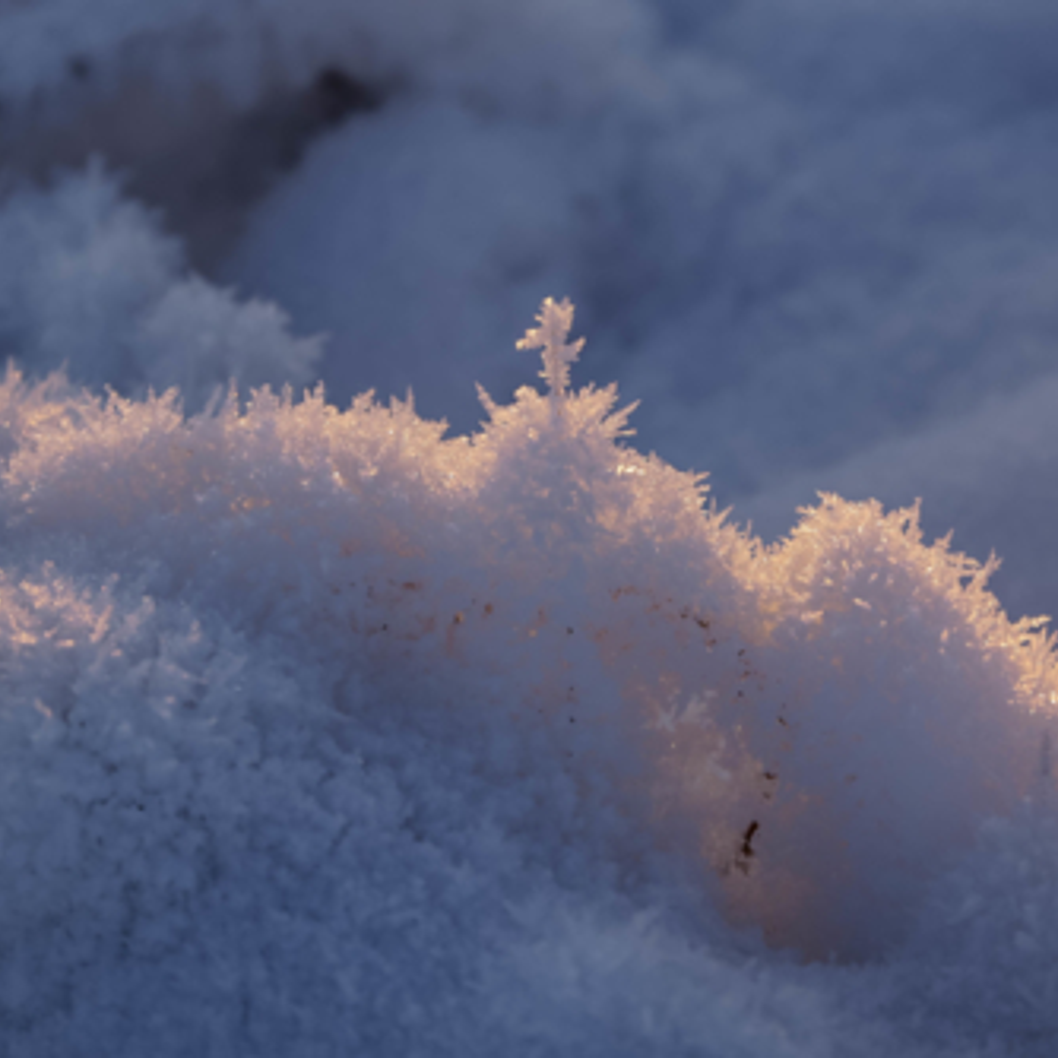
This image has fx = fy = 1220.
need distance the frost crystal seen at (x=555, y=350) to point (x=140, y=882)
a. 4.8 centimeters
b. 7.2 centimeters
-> b
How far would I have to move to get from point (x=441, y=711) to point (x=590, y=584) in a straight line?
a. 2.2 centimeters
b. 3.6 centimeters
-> a
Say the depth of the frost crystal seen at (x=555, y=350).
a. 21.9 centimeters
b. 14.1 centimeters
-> b
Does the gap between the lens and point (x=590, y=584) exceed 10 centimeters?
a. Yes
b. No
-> a
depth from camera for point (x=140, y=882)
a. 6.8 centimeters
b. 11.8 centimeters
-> b
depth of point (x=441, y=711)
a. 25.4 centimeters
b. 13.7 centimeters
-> b
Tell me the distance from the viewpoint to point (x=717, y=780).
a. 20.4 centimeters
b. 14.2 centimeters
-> b
